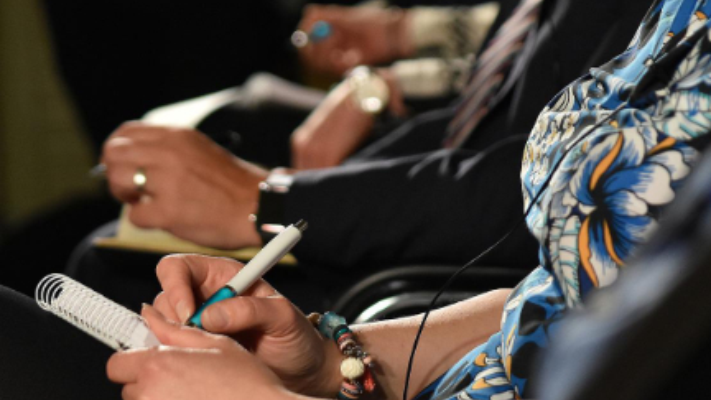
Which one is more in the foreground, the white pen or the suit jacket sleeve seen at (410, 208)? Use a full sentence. Between the white pen and the suit jacket sleeve seen at (410, 208), the one more in the foreground is the white pen.
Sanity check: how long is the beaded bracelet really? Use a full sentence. Judging from the image, the beaded bracelet is about 0.08 metres long.
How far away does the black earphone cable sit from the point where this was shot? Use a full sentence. The range from the camera to the black earphone cable is 1.27 metres.
